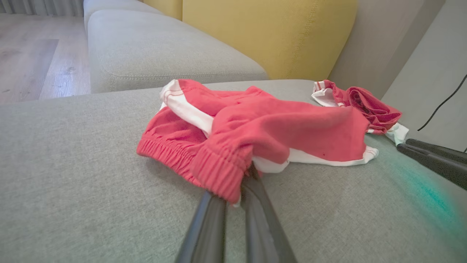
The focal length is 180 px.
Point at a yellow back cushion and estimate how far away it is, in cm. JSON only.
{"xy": [289, 33], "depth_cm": 63.1}
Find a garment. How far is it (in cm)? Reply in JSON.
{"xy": [188, 143], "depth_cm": 15.1}
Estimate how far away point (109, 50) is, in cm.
49.7
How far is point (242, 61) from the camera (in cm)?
65.4
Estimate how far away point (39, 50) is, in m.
1.242
